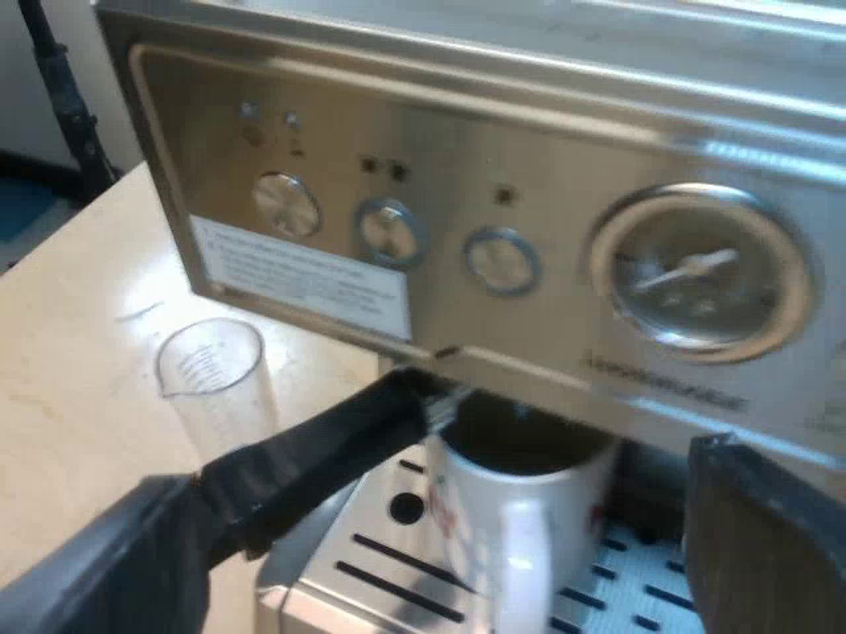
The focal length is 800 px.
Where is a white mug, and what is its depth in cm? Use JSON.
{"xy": [516, 515], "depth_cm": 29.6}
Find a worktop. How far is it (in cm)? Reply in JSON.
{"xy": [79, 330], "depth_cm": 57.5}
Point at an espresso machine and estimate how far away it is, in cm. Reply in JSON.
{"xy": [529, 159], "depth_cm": 16.9}
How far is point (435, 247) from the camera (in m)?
0.197
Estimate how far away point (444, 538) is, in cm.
35.7
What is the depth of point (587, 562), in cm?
36.5
